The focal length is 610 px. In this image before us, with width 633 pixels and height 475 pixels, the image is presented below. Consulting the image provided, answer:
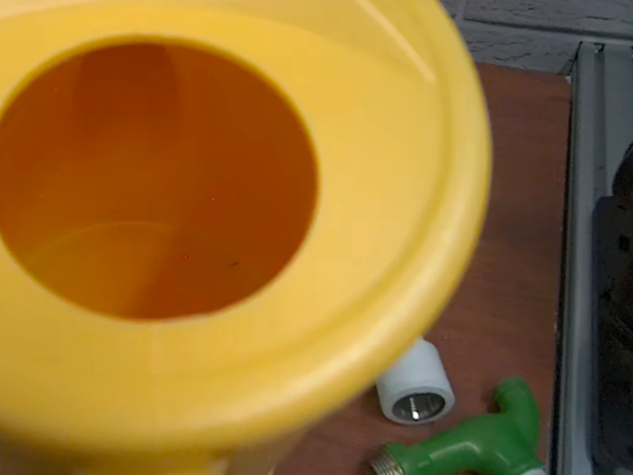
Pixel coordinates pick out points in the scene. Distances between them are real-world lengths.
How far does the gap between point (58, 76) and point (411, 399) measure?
1.038 ft

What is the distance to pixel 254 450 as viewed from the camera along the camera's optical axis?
0.215 feet

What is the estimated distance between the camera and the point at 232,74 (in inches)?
3.32

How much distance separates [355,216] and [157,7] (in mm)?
39

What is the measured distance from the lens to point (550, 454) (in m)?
0.376

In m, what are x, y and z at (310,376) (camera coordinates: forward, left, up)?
(0.063, 0.001, -0.013)

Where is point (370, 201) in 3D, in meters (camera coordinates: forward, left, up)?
(0.076, -0.005, 0.004)

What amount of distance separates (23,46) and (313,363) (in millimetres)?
54

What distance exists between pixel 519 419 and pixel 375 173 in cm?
31.2

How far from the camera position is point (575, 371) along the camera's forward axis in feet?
1.335

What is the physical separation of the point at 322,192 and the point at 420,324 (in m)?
0.017

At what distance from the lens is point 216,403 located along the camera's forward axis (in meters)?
0.059

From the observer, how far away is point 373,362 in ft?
0.221

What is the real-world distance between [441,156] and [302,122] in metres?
0.017

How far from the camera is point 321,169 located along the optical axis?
77 mm

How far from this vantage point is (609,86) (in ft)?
1.971

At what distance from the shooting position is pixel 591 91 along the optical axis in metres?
0.597

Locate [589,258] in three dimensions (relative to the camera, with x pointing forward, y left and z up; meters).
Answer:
(0.466, -0.172, -0.010)
